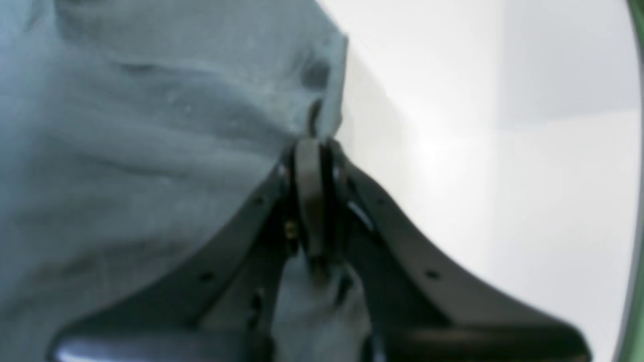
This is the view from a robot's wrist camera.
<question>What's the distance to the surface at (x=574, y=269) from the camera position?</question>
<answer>15.4 cm.</answer>
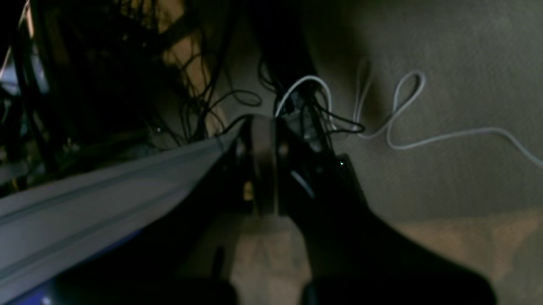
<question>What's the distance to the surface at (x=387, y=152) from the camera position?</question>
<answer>30.9 cm.</answer>
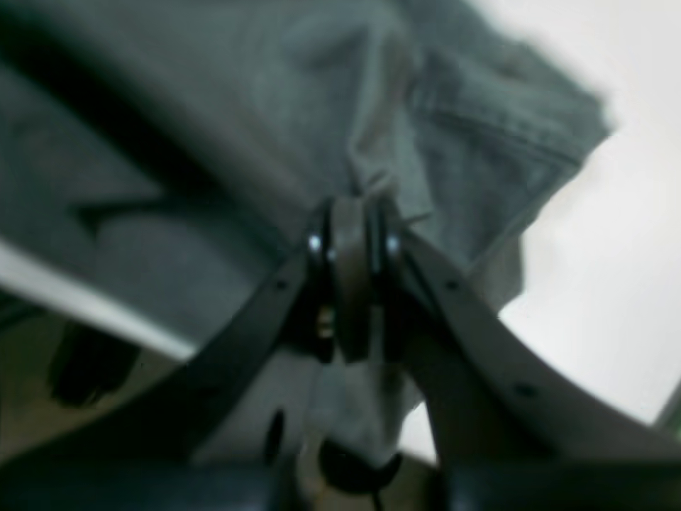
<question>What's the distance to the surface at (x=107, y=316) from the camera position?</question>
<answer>14.8 cm.</answer>
